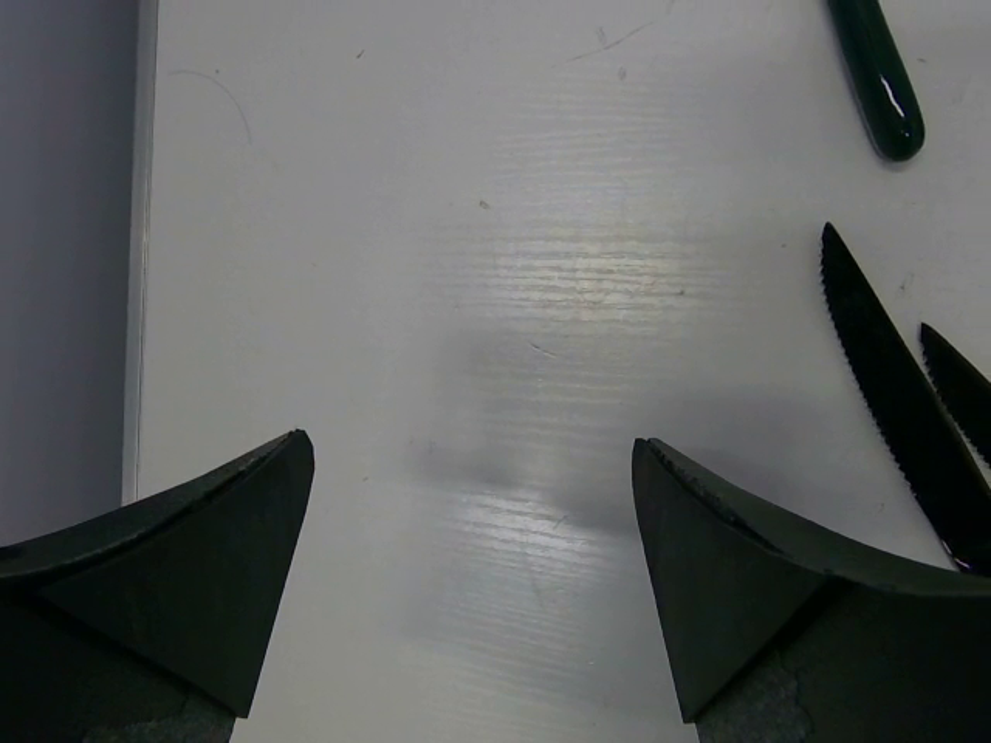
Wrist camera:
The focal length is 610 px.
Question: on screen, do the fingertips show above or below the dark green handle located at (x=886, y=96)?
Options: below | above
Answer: below

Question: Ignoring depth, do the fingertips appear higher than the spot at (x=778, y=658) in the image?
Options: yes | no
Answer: yes

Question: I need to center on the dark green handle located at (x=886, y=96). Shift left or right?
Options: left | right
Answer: right

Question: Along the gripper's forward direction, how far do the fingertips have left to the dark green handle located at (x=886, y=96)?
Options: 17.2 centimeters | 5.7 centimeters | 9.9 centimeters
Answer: 9.9 centimeters

